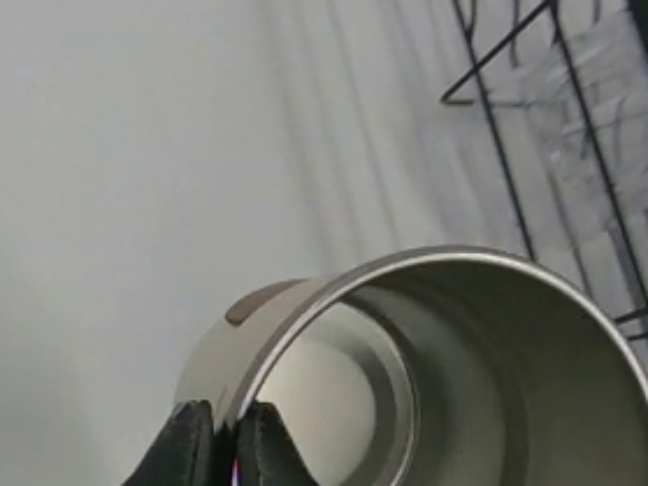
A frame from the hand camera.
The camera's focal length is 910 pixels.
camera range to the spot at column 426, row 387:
19.2 centimeters.
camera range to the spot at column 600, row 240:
45.4 centimeters.
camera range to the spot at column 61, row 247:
34.2 centimeters.
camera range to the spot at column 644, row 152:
36.5 centimeters.
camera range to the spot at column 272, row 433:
12.5 centimeters.
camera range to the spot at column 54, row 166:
35.3 centimeters.
